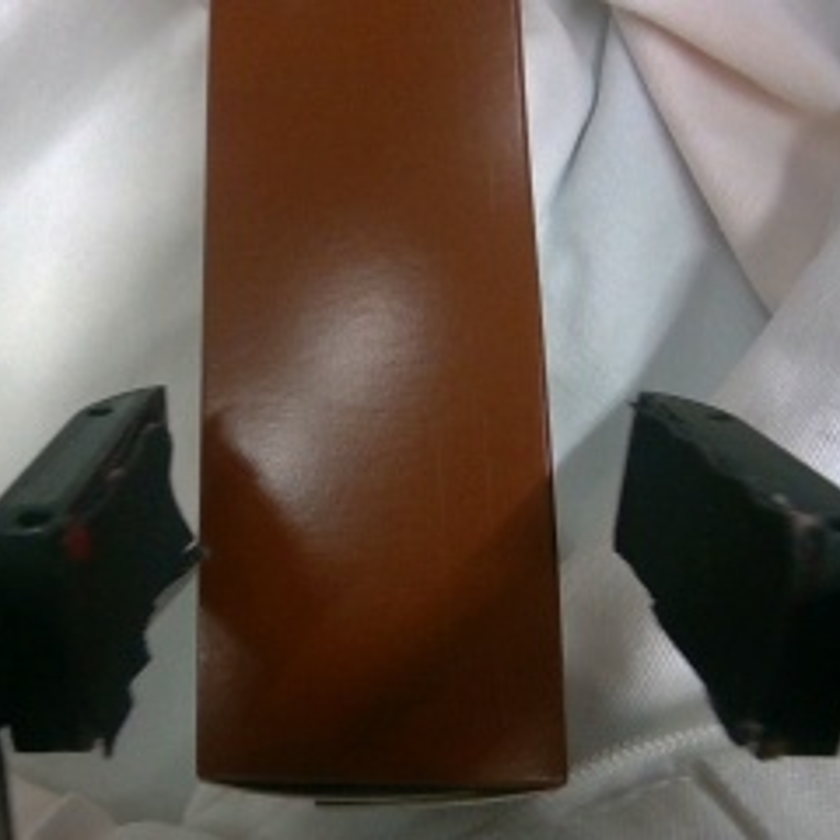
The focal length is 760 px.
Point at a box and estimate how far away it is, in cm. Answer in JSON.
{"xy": [376, 439], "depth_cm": 10.7}
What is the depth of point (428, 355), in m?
0.108
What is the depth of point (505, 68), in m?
0.114
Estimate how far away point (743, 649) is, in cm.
7.7
